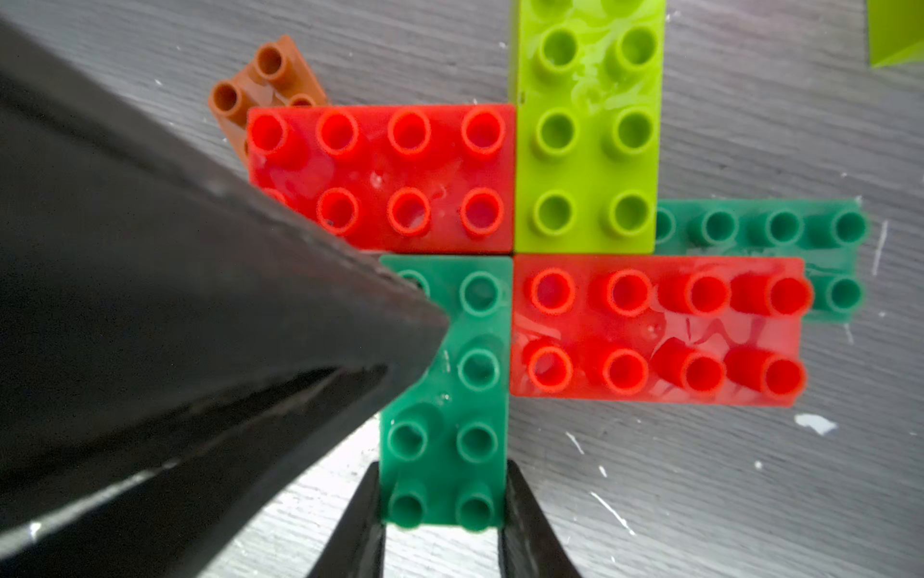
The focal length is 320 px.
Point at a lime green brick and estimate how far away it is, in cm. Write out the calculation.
Position in the image: (588, 46)
Edge pixels: (517, 125), (659, 127)
Size in the image = sqrt((659 - 517)^2 + (127 - 125)^2) = 142 px
Physical size ≈ 2.9 cm
Depth = focal length * physical size / size in the image = 320 * 2.9 / 142 = 6.5 cm
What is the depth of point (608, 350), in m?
0.071
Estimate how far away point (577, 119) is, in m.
0.066
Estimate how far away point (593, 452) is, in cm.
11.3
